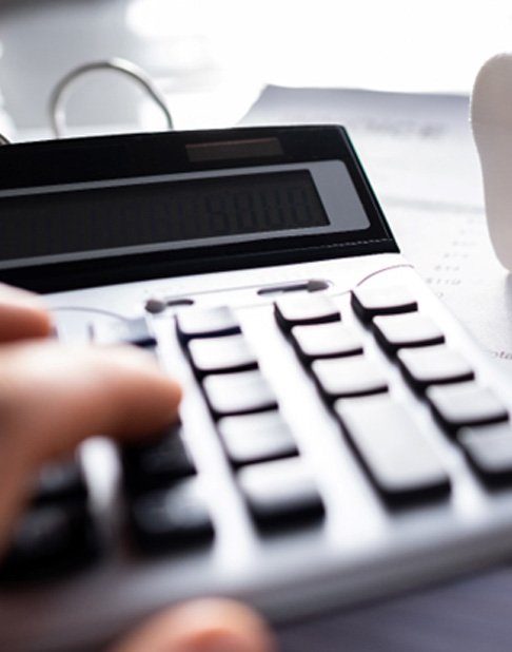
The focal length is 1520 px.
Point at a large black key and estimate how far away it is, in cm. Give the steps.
Position in the image: (393, 449)
Edge pixels: (351, 401), (433, 496)
Span in pixels = √((433 − 351)² + (496 − 401)²) = 125 px
True span ≈ 2.2 cm
Depth = focal length × true span / span in pixels = 1520 × 2.2 / 125 = 26.8 cm
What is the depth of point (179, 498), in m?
0.259
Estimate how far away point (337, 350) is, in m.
0.300
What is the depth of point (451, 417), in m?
0.275
